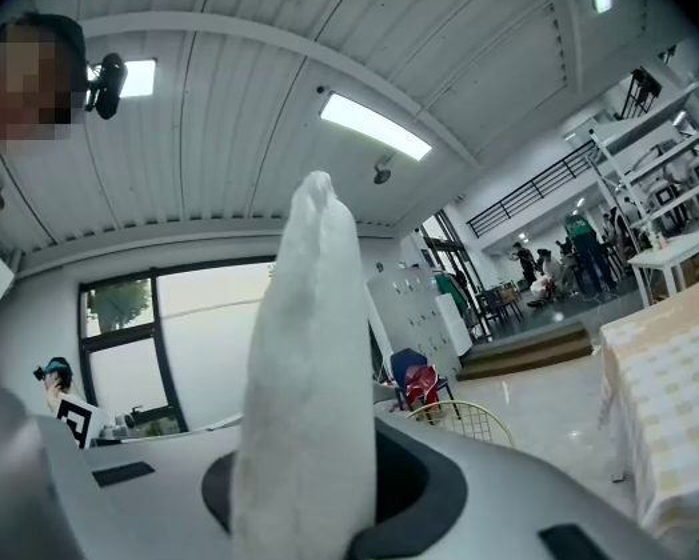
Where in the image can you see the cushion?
(306, 403)

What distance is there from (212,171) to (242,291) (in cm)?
135.6

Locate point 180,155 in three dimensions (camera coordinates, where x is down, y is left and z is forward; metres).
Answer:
(-1.074, 1.343, 1.241)

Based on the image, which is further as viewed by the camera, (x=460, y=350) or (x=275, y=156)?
(x=460, y=350)

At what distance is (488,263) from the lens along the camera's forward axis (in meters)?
6.535

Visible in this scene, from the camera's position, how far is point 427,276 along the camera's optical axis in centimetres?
321.9

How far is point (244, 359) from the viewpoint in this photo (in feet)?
6.334

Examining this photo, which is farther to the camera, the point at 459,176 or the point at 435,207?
the point at 435,207

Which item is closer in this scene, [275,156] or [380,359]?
[275,156]

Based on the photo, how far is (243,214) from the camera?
2.186 m

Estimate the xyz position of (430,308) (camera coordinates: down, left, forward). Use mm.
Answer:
(405, -1198, 2861)

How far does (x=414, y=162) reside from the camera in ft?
8.109

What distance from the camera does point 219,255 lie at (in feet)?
7.154

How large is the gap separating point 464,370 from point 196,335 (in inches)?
139.91

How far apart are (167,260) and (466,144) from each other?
401.1cm

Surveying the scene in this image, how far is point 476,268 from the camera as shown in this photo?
6391 mm

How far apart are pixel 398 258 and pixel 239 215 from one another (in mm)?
2764

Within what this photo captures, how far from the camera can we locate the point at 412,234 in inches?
181.43
